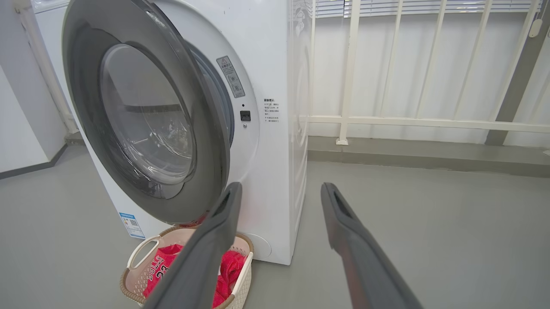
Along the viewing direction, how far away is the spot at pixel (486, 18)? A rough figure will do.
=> Around 0.93 m.
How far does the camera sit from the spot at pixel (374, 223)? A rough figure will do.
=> Close to 0.85 m.
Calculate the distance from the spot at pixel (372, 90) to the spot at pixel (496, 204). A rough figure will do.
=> Roughly 0.89 m.
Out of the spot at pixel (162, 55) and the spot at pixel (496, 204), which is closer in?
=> Pretty sure it's the spot at pixel (162, 55).
